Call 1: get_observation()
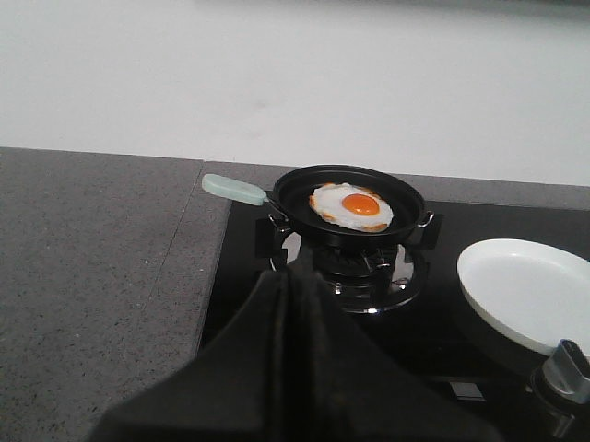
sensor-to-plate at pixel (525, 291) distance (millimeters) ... 495
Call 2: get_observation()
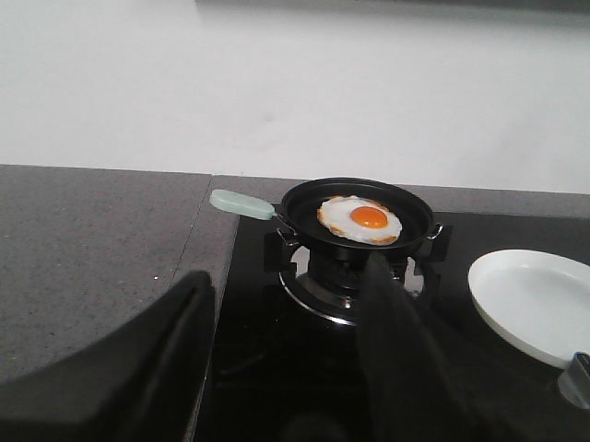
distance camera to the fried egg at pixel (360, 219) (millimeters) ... 482
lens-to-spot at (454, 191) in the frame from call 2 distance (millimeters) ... 751
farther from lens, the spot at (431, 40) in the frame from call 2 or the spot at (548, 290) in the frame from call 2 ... spot at (431, 40) in the frame from call 2
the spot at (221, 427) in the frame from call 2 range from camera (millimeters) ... 344
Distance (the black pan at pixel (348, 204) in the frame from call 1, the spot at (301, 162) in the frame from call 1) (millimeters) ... 289
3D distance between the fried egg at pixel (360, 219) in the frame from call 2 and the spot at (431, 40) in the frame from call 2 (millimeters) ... 334
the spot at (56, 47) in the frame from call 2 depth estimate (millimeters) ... 654
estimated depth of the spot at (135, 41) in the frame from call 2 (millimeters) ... 653
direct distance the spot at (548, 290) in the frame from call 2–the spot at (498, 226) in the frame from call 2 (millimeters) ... 149
